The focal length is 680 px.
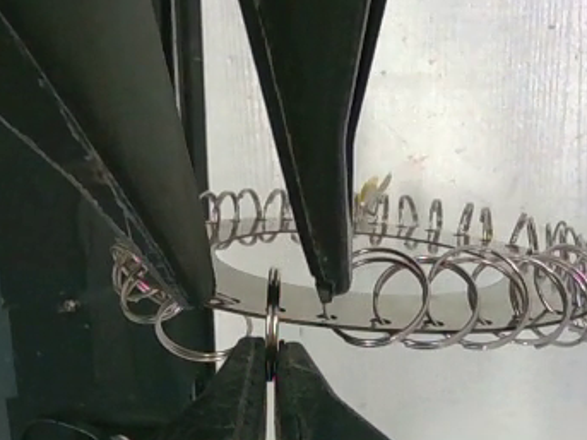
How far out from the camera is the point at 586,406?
0.370 metres

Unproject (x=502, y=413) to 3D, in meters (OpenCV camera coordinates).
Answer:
(0.120, 0.111, 0.382)

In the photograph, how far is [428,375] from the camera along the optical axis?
1.283ft

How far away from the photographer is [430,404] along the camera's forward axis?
0.392 m

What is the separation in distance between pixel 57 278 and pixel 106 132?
1.239 feet

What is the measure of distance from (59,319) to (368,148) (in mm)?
237

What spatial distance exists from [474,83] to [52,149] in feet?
1.018

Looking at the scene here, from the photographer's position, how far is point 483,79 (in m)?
0.370

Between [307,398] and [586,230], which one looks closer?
[307,398]

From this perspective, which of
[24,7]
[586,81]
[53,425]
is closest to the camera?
[24,7]

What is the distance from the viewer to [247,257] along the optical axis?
1.352ft

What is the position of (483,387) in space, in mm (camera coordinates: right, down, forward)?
(109, 97, 383)

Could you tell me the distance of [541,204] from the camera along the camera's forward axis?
368 millimetres

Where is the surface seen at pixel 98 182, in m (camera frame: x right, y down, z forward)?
(-0.030, -0.006, 0.103)

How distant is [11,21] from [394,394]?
35.3cm

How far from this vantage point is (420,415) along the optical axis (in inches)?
15.52

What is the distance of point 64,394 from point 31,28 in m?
0.416

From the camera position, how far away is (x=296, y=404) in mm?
101

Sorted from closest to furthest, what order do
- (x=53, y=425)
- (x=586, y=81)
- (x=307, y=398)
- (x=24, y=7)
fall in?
(x=24, y=7)
(x=307, y=398)
(x=586, y=81)
(x=53, y=425)

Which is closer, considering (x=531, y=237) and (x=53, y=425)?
(x=531, y=237)

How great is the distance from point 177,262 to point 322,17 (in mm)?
52

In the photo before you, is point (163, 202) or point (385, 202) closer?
point (163, 202)

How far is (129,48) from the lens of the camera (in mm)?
108
